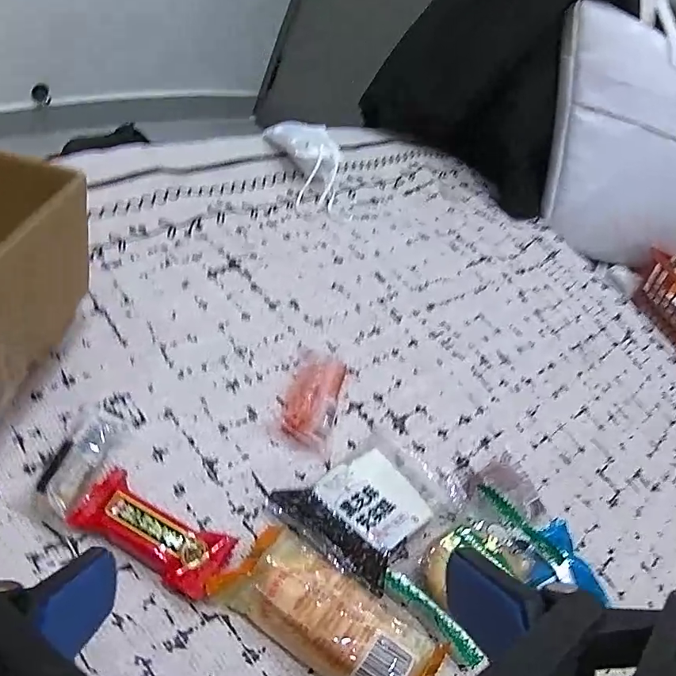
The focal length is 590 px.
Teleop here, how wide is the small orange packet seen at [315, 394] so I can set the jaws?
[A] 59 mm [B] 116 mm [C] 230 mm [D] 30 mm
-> [D]
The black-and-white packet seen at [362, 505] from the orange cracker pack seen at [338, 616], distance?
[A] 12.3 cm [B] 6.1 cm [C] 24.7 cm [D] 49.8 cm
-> [B]
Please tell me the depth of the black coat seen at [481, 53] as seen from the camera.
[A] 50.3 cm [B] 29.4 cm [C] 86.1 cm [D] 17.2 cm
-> [A]
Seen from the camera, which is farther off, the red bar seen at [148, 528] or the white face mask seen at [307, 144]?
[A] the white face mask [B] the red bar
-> [A]
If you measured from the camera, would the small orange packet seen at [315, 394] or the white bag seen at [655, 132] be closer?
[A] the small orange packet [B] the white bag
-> [A]
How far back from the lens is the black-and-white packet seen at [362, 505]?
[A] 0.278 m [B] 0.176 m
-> [A]
